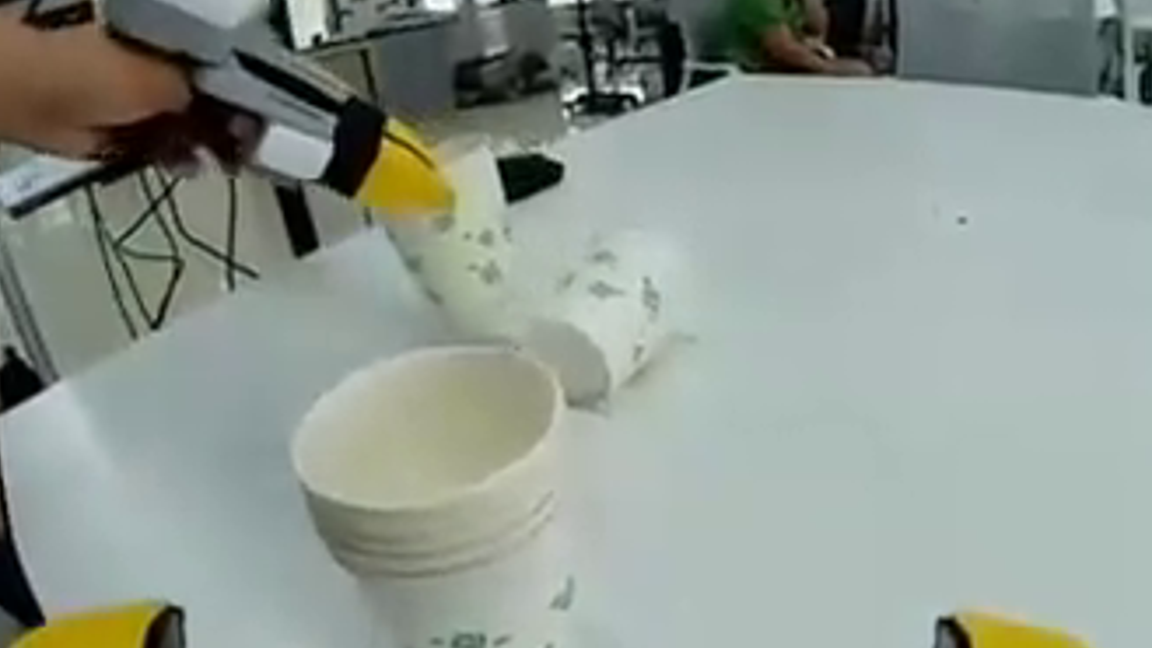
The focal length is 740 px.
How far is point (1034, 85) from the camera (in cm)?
126.6
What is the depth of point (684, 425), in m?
0.346
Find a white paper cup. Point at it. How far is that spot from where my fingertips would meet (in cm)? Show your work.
Where the fingertips would meet: at (614, 569), depth: about 12.8 cm
White paper cup: at (460, 257), depth: about 37.3 cm
Forward = object depth - fingertip depth = 37.3 - 12.8 = 24.5 cm
Right of the fingertips: about -5.8 cm
Down from the fingertips: about -6.1 cm
Total distance = sqrt(forward^2 + right^2 + down^2) = sqrt(24.5^2 + (-5.8)^2 + (-6.1)^2) = 25.9 cm
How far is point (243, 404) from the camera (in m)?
0.426
